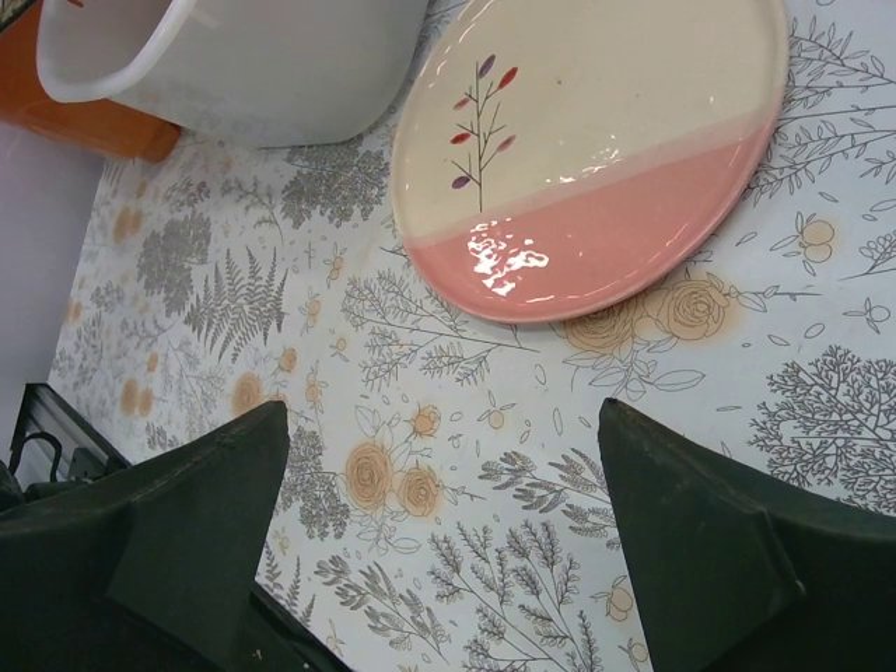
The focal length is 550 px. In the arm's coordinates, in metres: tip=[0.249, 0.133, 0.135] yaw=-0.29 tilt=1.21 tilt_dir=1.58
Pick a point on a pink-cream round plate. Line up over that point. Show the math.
Pink-cream round plate: pixel (580, 139)
Where the gripper would land: (616, 436)
Offset right in the image ≈ -0.003 m
Offset up in the image ≈ 0.142 m
Image right, in the arm's axes = (cos(yaw), sin(yaw)) = (cos(-0.29), sin(-0.29)) = (0.958, -0.286)
Image up, in the arm's axes = (-sin(yaw), cos(yaw)) = (0.286, 0.958)
Move = offset right × image right + offset up × image up = -0.003 × (0.958, -0.286) + 0.142 × (0.286, 0.958) = (0.038, 0.137) m
Goal = tip + move = (0.249, 0.133) + (0.038, 0.137) = (0.287, 0.270) m
Length of the move = √(0.038² + 0.137²) = 0.142 m
Already lined up (within 0.02 m)? 0.142 ≥ 0.02, so no
